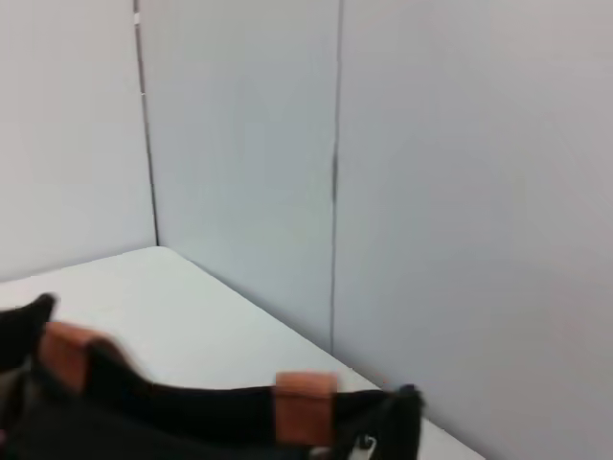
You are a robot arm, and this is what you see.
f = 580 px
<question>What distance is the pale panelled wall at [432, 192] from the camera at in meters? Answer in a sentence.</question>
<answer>Measured from the camera, the pale panelled wall at [432, 192] is 0.479 meters away.</answer>
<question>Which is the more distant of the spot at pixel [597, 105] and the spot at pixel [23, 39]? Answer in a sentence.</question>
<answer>Of the spot at pixel [597, 105] and the spot at pixel [23, 39], the one with the larger depth is the spot at pixel [23, 39].</answer>
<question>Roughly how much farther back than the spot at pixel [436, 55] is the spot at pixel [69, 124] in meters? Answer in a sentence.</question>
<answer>From the viewpoint, the spot at pixel [69, 124] is farther than the spot at pixel [436, 55] by approximately 0.333 meters.</answer>
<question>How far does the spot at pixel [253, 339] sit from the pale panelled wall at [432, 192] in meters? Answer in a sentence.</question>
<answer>The estimated distance from the spot at pixel [253, 339] to the pale panelled wall at [432, 192] is 0.276 meters.</answer>
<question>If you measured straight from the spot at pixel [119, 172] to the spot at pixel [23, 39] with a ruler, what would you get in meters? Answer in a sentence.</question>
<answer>Taking depth into account, the spot at pixel [119, 172] and the spot at pixel [23, 39] are 0.208 meters apart.</answer>
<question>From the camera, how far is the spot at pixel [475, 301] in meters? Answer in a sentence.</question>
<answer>The spot at pixel [475, 301] has a depth from the camera of 0.471 meters.</answer>
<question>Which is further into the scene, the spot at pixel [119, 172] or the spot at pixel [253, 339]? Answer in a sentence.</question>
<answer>In terms of distance to the camera, between the spot at pixel [119, 172] and the spot at pixel [253, 339] the larger belongs to the spot at pixel [119, 172].</answer>
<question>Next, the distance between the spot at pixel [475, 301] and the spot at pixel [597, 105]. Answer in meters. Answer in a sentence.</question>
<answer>The direct distance between the spot at pixel [475, 301] and the spot at pixel [597, 105] works out to 0.177 meters.</answer>
